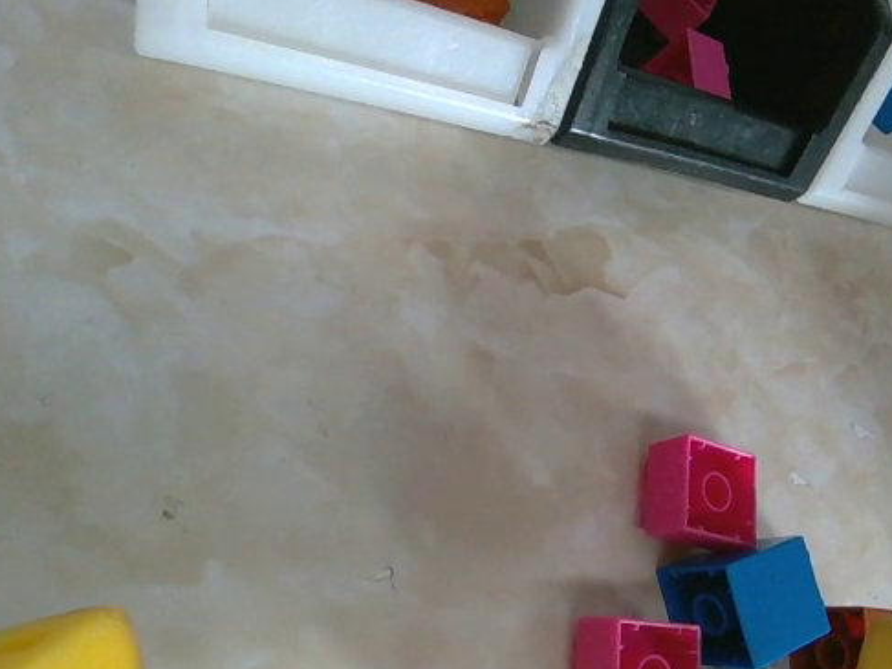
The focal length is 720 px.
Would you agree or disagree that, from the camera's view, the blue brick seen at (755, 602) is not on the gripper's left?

Agree.

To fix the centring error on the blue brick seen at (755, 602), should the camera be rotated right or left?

Right.

